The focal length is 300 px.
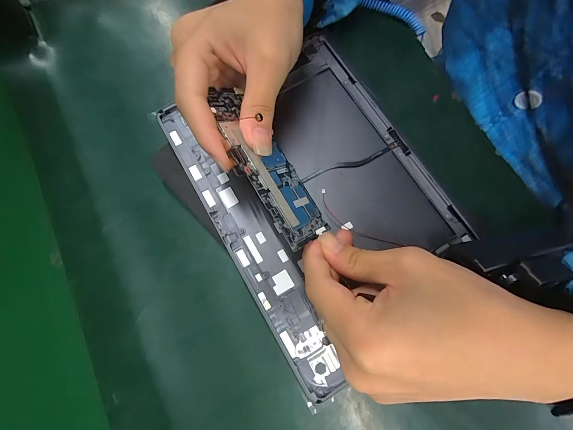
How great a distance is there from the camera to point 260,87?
19.1 centimetres

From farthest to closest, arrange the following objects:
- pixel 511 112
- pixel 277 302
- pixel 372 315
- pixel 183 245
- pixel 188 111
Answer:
pixel 511 112
pixel 183 245
pixel 277 302
pixel 188 111
pixel 372 315

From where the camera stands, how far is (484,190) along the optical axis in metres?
0.294

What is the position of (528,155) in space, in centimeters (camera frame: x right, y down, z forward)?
(23.7, -5.8, 29.2)

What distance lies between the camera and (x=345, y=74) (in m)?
0.267

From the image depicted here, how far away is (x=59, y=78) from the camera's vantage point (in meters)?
0.289

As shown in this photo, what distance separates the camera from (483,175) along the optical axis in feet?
0.953

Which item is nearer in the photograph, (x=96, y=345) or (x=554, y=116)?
(x=96, y=345)

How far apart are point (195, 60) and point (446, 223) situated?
214 millimetres

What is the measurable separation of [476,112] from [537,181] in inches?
3.57

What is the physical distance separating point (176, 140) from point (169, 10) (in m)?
0.196

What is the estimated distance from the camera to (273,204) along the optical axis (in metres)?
0.188

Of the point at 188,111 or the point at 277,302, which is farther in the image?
the point at 277,302

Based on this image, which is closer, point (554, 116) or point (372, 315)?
point (372, 315)

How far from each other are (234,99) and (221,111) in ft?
0.069

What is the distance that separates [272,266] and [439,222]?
5.40 inches

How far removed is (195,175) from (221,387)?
6.57 inches

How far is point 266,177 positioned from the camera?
0.633 ft

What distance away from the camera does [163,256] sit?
0.823 feet

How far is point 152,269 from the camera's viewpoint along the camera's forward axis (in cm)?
24.8

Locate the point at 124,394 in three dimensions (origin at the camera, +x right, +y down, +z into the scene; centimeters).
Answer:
(-12.2, 13.4, 22.4)

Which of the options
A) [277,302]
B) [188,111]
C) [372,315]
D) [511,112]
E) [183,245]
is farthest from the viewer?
[511,112]

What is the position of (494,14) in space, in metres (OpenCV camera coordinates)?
(0.188, -0.181, 0.267)
